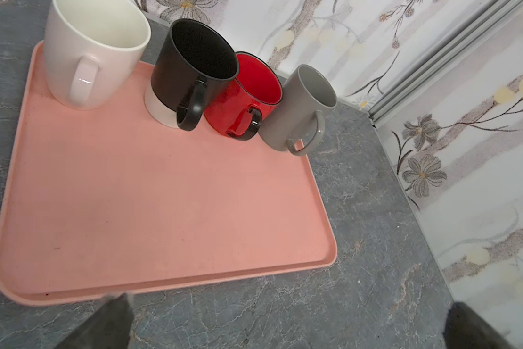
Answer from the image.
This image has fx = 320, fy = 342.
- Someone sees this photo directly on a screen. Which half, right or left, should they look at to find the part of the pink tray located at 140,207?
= left
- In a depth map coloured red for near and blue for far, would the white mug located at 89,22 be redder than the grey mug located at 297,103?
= yes
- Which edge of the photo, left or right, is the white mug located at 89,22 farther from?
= right
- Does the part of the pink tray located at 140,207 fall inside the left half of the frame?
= yes
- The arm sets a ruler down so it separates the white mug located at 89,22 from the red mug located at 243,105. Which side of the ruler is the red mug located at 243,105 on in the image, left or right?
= right
